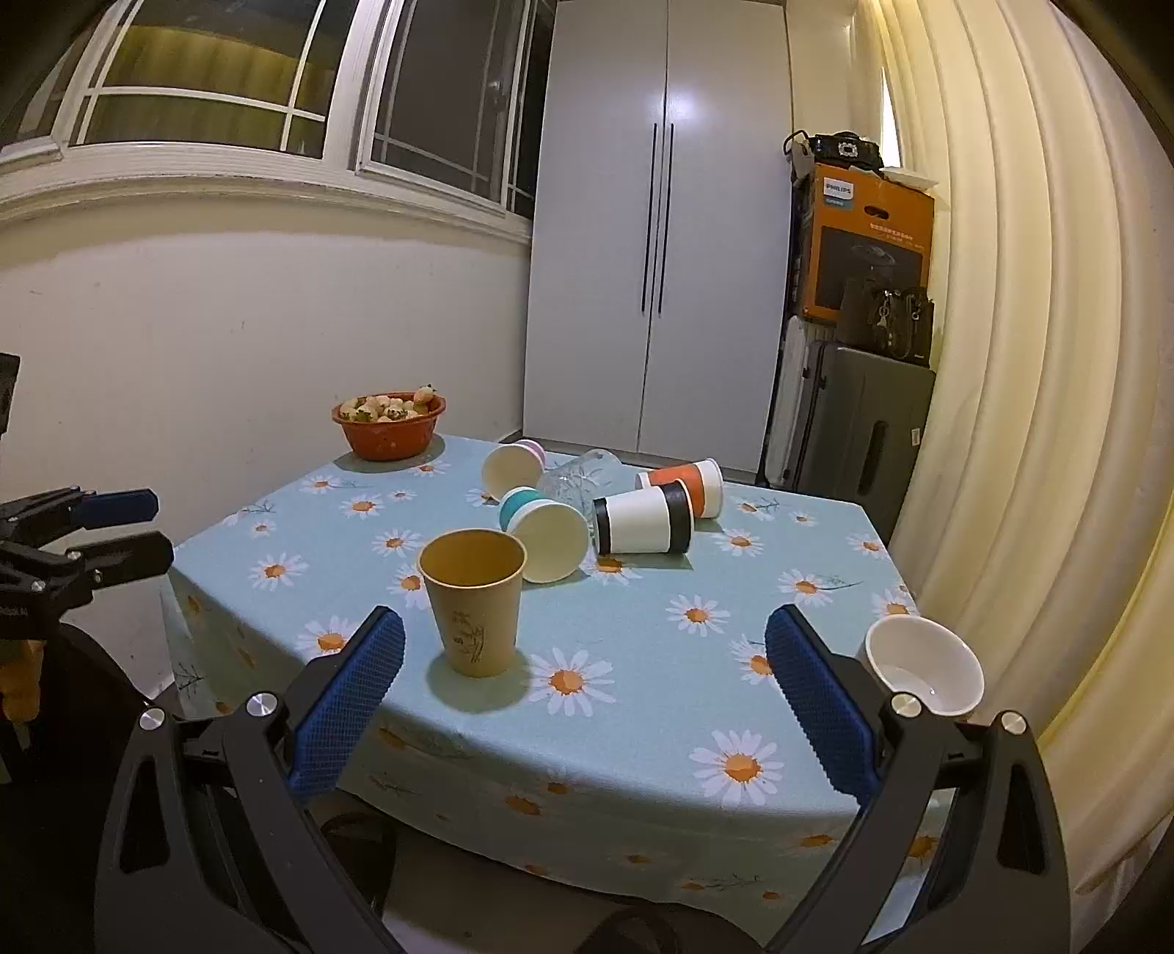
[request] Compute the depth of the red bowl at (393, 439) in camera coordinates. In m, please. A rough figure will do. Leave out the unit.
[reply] 0.61
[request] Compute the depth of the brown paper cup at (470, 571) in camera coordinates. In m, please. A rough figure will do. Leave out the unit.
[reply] 0.31
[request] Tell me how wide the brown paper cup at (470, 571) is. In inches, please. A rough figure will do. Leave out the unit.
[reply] 2
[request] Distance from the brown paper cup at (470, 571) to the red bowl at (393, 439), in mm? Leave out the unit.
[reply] 380
